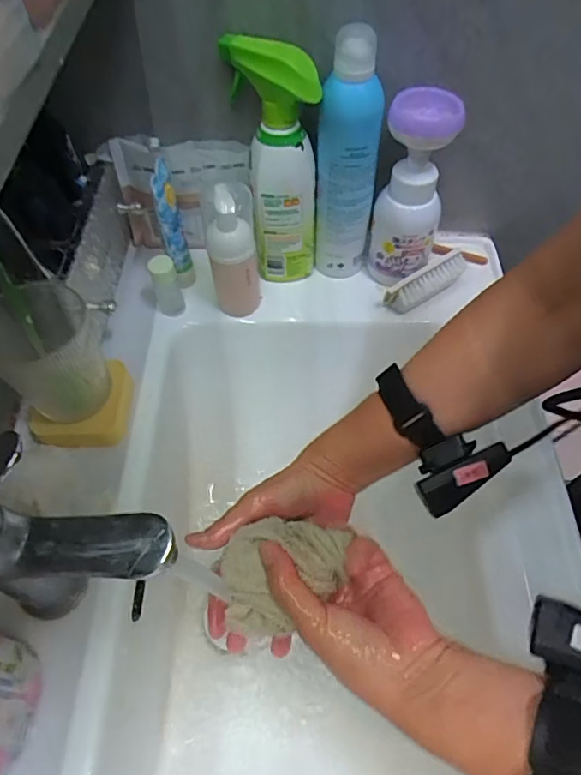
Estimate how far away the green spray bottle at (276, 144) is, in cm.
52.0
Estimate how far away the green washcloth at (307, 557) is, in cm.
35.6
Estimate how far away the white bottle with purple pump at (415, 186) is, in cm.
52.7
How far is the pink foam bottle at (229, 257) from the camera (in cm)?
53.1
